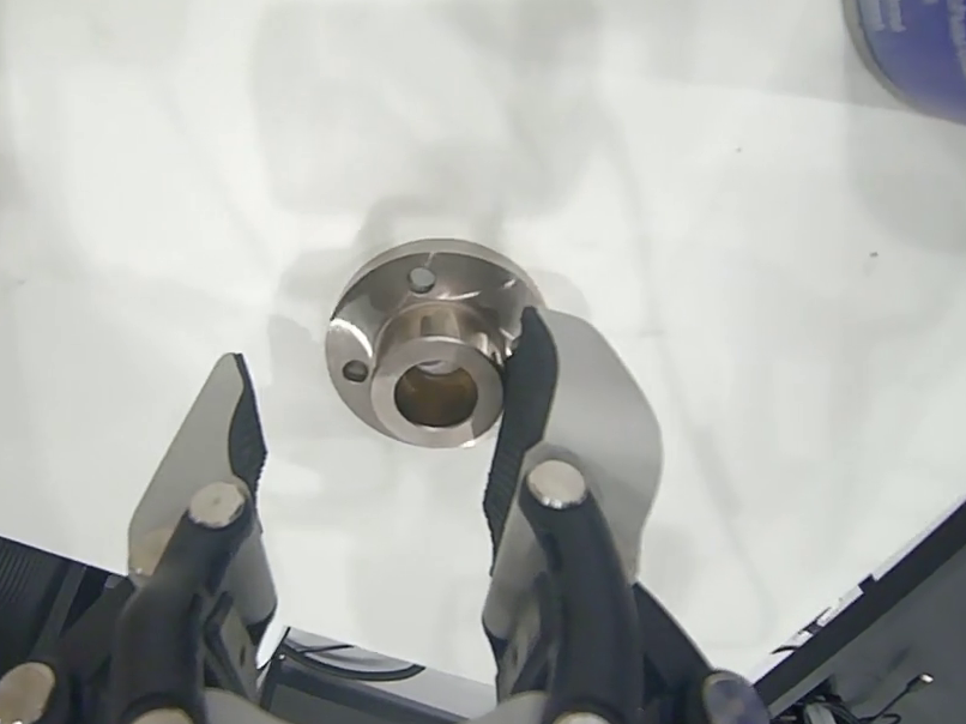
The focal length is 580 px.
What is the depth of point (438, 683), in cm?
116.3
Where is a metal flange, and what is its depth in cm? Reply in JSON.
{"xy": [424, 355], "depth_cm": 12.0}
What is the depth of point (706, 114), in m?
0.112
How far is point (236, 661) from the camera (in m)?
0.076
